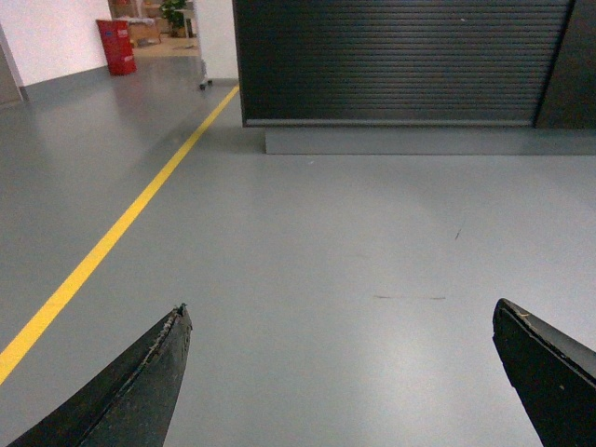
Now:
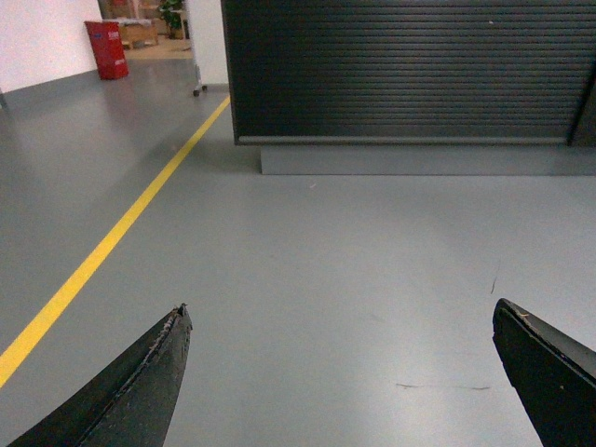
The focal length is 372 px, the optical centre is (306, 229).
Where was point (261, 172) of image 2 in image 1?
[265, 152]
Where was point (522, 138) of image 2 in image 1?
[496, 121]
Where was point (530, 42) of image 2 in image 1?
[499, 37]
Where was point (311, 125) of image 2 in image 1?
[311, 109]
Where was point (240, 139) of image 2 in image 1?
[248, 121]
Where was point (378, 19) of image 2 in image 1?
[369, 16]
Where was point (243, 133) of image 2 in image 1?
[250, 117]
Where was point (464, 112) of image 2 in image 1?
[444, 98]
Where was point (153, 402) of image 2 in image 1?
on the gripper
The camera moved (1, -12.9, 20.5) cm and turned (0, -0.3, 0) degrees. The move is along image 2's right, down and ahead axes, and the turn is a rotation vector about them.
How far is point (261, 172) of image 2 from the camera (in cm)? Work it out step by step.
Same point in image 1: (265, 152)
Lens distortion: small
With the camera's turn undone = (265, 152) rotated by (0, 0.3, 0) degrees = (267, 152)
Shift in y = 152 - 172 = -20 px
Pixels from centre = 152 - 229 = -77 px
Depth = (focal length × move down - pixels from centre × move ahead) / shift = (372 × (-12.9) - (-77) × 20.5) / (-20) = (-4798.8 - (-1578.5)) / (-20) = -3220.3 / (-20) = 161.0 cm
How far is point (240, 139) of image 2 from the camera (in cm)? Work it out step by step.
Same point in image 1: (248, 121)
Lens distortion: small
With the camera's turn undone = (248, 121) rotated by (0, 0.3, 0) degrees = (250, 121)
Shift in y = 121 - 139 = -18 px
Pixels from centre = 121 - 229 = -108 px
Depth = (focal length × move down - pixels from centre × move ahead) / shift = (372 × (-12.9) - (-108) × 20.5) / (-18) = (-4798.8 - (-2214)) / (-18) = -2584.8 / (-18) = 143.6 cm
